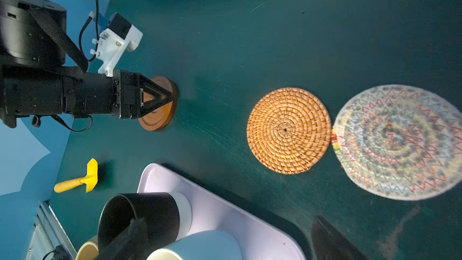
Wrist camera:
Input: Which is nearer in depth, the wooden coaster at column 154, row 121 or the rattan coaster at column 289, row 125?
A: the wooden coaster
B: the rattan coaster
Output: B
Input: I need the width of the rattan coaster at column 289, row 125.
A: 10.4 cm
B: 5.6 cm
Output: A
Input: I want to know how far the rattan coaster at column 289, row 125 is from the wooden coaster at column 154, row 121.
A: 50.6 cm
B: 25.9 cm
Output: B
